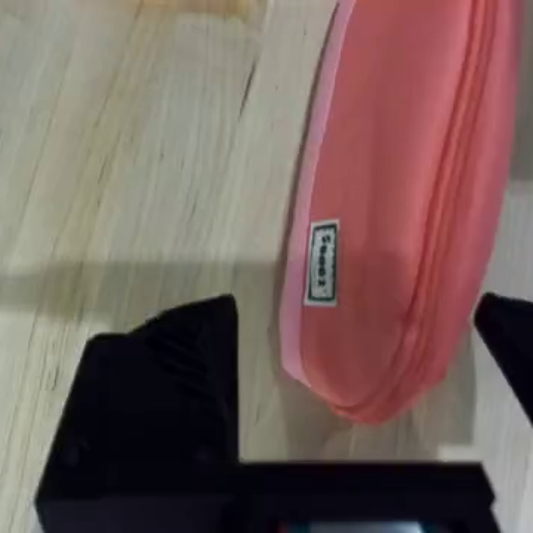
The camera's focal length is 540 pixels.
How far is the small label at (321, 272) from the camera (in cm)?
24.1
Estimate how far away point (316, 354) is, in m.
0.230
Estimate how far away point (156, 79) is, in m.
0.278
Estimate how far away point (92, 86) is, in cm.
27.5
